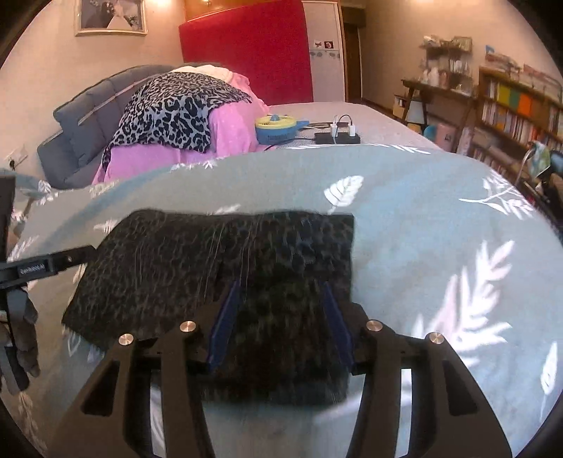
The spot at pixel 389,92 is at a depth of 290.8 cm.
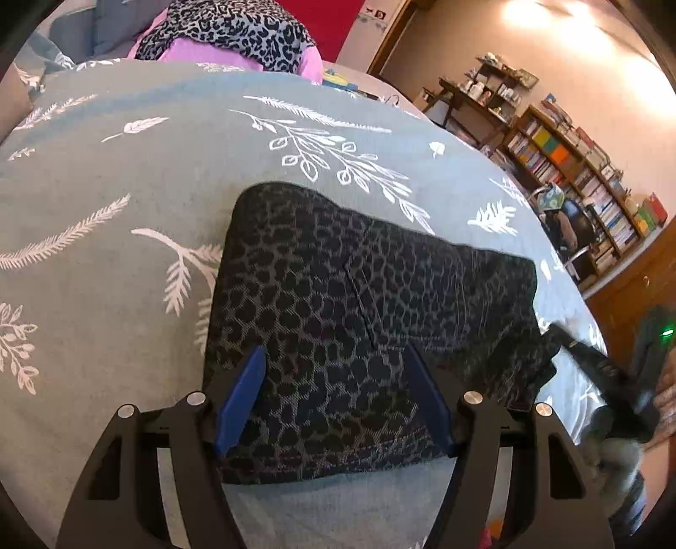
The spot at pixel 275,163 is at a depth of 29.2 cm.
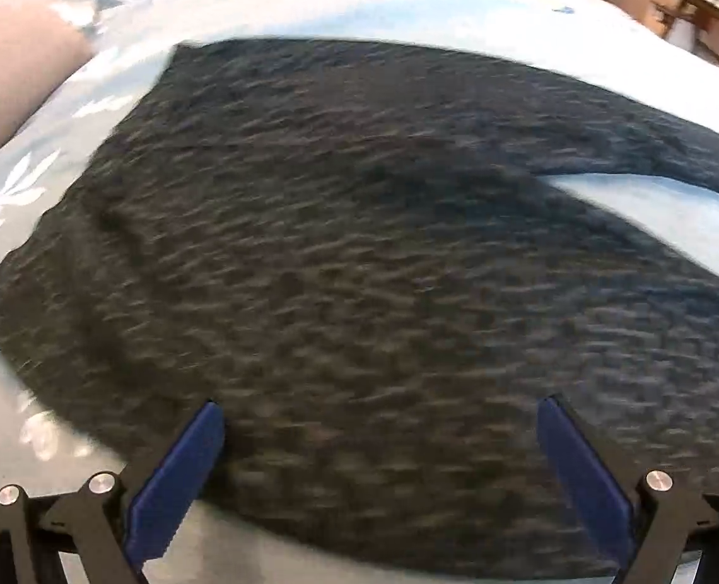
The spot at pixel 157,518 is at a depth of 6.7 cm.
